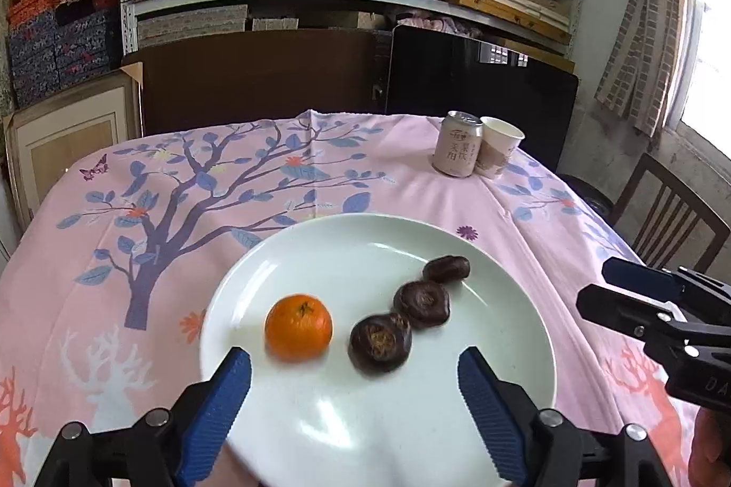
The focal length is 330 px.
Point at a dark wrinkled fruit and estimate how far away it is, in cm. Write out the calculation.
Position in the image: (424, 300)
Edges: (393, 304), (449, 304)
Span in pixels = 449 - 393 = 56 px
Actual span ~ 4.4 cm
Depth = focal length * actual span / span in pixels = 330 * 4.4 / 56 = 25.9 cm
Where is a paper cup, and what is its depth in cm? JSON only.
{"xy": [501, 138], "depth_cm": 41.8}
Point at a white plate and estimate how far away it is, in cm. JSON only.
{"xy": [389, 451], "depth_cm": 18.2}
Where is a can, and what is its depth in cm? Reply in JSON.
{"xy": [459, 138], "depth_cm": 41.7}
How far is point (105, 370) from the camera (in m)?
0.188
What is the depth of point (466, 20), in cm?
102.1
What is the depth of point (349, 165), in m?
0.442
